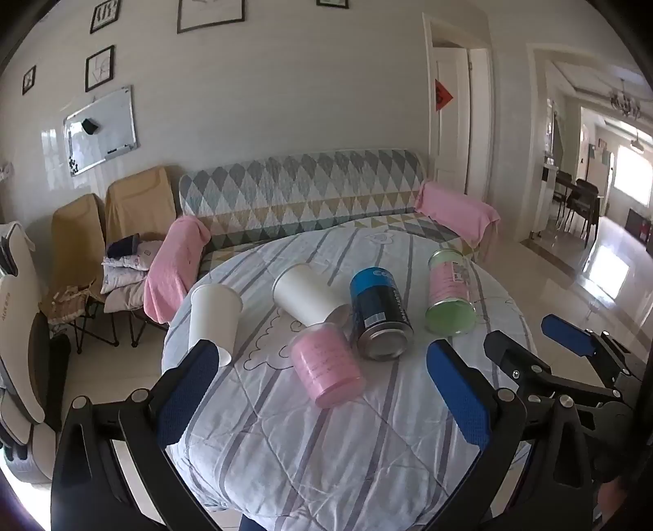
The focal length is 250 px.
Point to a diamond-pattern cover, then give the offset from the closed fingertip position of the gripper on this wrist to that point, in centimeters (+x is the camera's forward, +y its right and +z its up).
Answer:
(310, 192), offset (129.8, -6.0, 48.4)

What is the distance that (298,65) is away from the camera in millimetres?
1193

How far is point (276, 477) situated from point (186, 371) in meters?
0.172

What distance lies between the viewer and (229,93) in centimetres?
116.3

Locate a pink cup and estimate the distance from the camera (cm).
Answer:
(327, 368), 21.7 cm

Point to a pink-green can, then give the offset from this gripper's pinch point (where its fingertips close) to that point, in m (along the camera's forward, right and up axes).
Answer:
(449, 294), offset (0.147, 0.157, 0.004)

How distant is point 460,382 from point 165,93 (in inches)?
68.61

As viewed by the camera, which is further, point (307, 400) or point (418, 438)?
point (307, 400)

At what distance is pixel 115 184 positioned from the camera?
3.690 feet

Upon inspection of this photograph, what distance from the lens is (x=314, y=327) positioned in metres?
0.247

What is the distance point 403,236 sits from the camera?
1.795 feet

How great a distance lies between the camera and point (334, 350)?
0.232m

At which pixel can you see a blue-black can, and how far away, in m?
(380, 315), 0.265 m

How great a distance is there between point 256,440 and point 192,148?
5.113 ft

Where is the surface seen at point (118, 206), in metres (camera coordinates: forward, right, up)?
(1.162, -1.269, 0.396)

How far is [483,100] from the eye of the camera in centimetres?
175.1

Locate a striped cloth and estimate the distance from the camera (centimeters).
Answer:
(310, 441), 19.8 centimeters

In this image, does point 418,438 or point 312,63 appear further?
point 312,63

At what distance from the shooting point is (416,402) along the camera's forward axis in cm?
22.4

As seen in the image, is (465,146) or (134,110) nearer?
(134,110)

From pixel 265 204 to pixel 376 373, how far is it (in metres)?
1.261

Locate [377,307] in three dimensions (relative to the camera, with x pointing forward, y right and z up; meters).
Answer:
(0.275, 0.063, -0.043)
